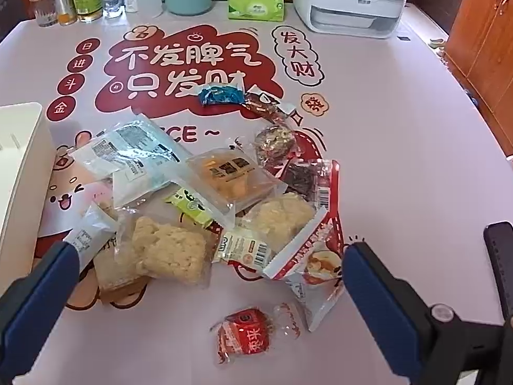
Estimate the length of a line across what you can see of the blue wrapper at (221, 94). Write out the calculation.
Physical size ≈ 7.3 cm
Edge pixels: (198, 96), (244, 94)
Size in the image = √((244 - 198)² + (96 - 94)²) = 46 px
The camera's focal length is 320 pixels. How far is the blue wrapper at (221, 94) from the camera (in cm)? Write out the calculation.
Depth = focal length × physical size / size in the image = 320 × 7.3 / 46 = 50.8 cm
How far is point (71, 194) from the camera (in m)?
0.40
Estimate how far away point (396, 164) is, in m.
0.43
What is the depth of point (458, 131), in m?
0.48
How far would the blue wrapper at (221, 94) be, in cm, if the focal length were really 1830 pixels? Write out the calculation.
Depth = focal length × physical size / size in the image = 1830 × 7.3 / 46 = 290.4 cm
